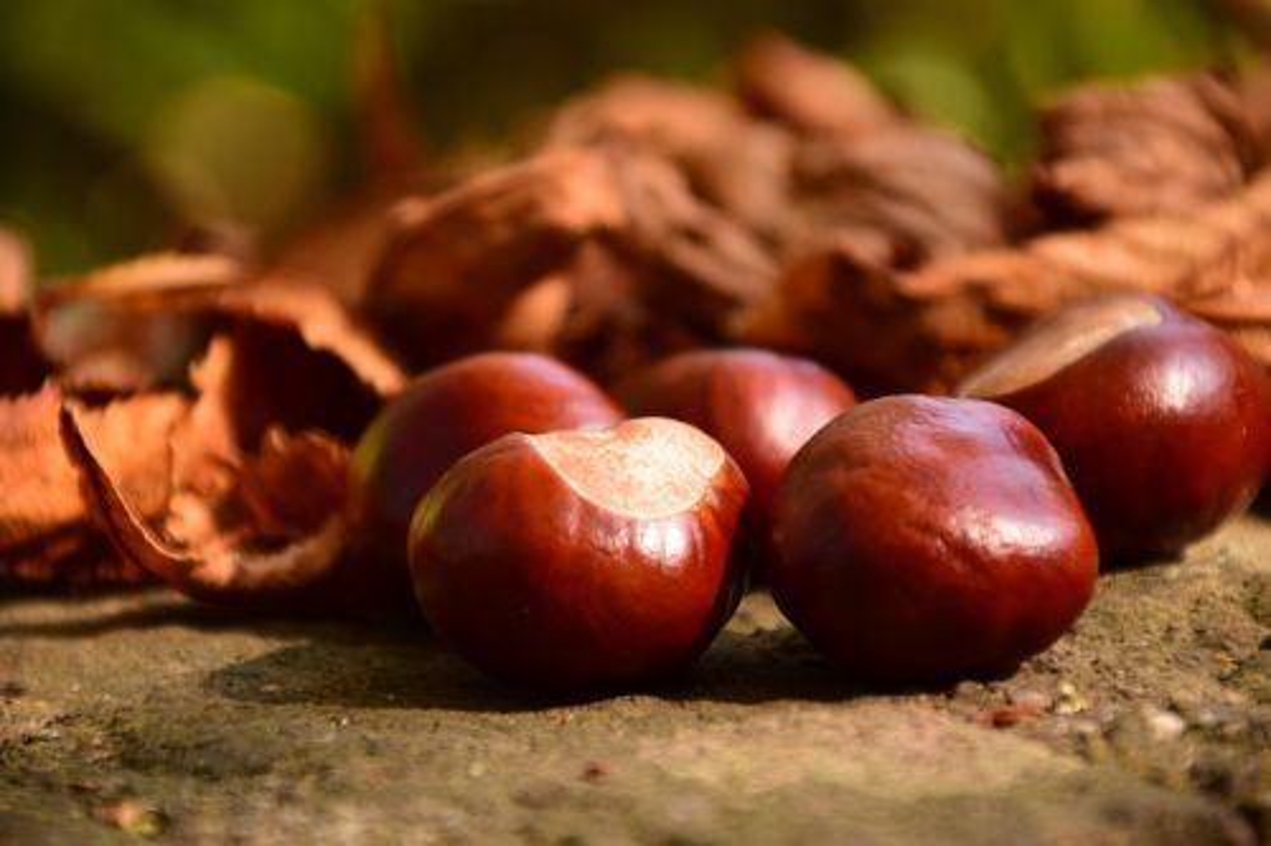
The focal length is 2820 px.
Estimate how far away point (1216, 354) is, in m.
0.297
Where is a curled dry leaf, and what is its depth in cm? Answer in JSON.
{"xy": [265, 331], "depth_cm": 36.2}
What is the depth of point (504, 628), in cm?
26.7
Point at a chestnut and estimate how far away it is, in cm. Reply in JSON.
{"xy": [929, 539], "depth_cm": 26.1}
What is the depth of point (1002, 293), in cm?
35.0
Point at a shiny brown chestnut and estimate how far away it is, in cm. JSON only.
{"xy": [580, 555], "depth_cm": 26.5}
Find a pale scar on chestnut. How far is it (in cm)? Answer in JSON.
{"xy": [1061, 344], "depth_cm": 30.4}
